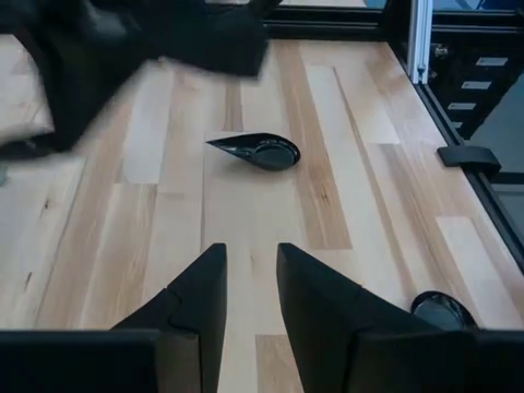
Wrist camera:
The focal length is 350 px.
Q1. How much approach distance remains between the fingertips and the glossy black teardrop-shaped mini plate at (264, 149)? Give it in centimeters. No need to be exact.
A1. Roughly 26 centimetres ahead of the tips.

Q2. Sideways adjustment for the glossy black teardrop-shaped mini plate at (264, 149)? Give it in centimeters. No need to be exact.
A2. 3 centimetres right, roughly.

